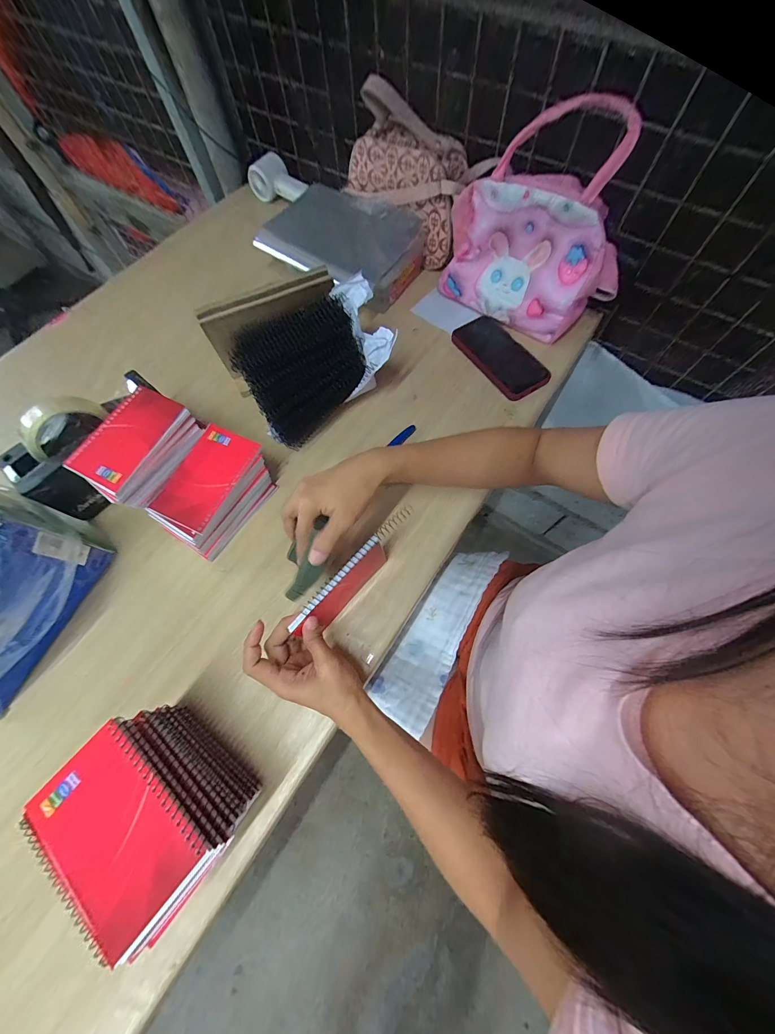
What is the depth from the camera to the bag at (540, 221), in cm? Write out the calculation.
Edge pixels: (591, 92), (546, 344)
Actual span parallel to the image plane ≈ 36.1 cm
Span in pixels = √((591 − 546)² + (344 − 92)²) = 256 px
Focal length ≈ 340 px
Depth = focal length × actual span / span in pixels = 340 × 36.1 / 256 = 47.9 cm
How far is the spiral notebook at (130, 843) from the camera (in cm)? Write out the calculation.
Edge pixels: (50, 778), (159, 927)
Actual span parallel to the image plane ≈ 13.9 cm
Span in pixels = √((159 − 50)² + (927 − 778)²) = 185 px
Depth = focal length × actual span / span in pixels = 340 × 13.9 / 185 = 25.5 cm
